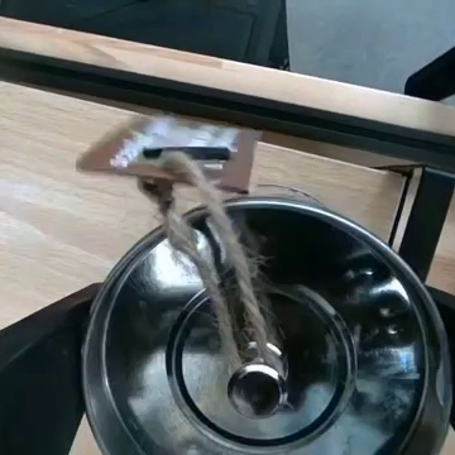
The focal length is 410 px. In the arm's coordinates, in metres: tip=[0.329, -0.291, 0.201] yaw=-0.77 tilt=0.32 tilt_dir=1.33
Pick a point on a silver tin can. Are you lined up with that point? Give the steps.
Silver tin can: at (263, 341)
Spot straight below the gripper: (265, 297)
Gap right in the picture ≈ 0.002 m
Gap up in the picture ≈ -0.002 m
Picture right, in the arm's axes = (cos(yaw), sin(yaw)) = (cos(-0.77), sin(-0.77)) = (0.718, -0.696)
Picture up, in the arm's axes = (-sin(yaw), cos(yaw)) = (0.696, 0.718)
Move = gap right · picture right + gap up · picture up = 0.002 · (0.718, -0.696) + (-0.002) · (0.696, 0.718) = (0.000, -0.003) m
Target = tip + move = (0.329, -0.291) + (0.000, -0.003) = (0.329, -0.294) m
Distance to move = √(0.000² + (-0.003)²) = 0.003 m
Lined up (within 0.02 m)? 0.003 < 0.02, so yes
